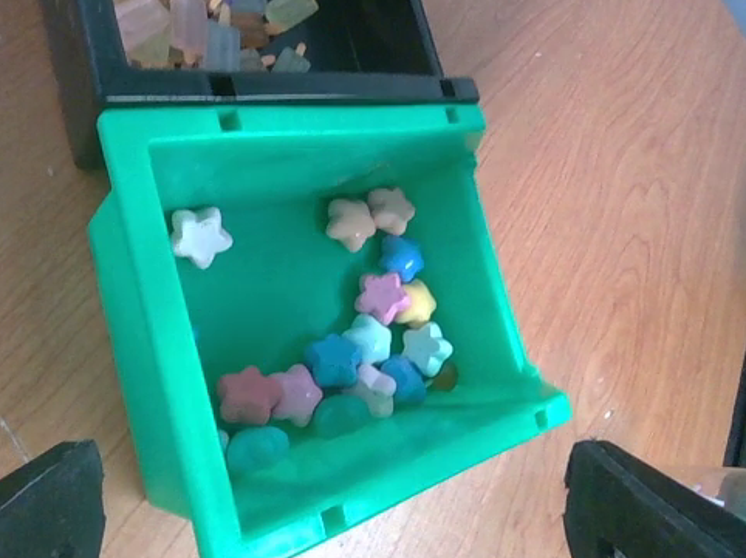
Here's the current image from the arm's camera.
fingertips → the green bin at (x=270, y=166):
0.130 metres
